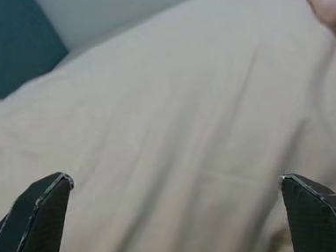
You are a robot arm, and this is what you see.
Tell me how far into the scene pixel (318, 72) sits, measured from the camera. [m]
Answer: 0.273 metres.
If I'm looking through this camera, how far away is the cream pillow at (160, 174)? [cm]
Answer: 25.8 centimetres.
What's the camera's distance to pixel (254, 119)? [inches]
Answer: 10.5 inches.
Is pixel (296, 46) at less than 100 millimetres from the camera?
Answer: No.
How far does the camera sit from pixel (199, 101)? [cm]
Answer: 28.7 centimetres.
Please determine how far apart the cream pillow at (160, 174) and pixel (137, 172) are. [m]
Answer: 0.018 metres.
